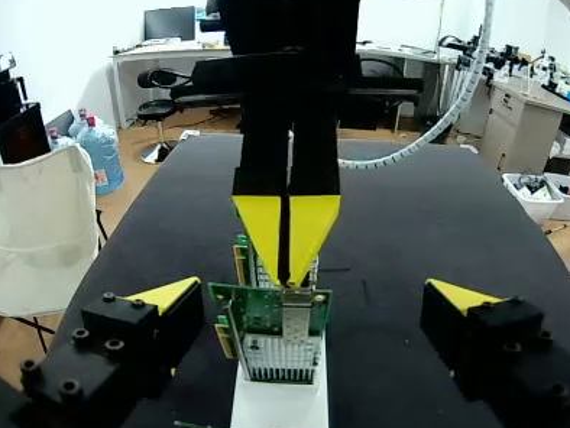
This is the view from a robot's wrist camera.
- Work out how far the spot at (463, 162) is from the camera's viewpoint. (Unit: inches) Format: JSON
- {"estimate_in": 22.5}
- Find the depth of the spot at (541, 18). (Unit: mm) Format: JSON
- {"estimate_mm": 1735}
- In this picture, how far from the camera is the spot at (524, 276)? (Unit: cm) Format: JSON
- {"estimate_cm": 32.1}
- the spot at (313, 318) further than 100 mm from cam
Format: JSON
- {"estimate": true}
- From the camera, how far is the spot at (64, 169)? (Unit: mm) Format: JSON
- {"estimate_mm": 842}
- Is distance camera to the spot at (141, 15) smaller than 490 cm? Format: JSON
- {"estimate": true}
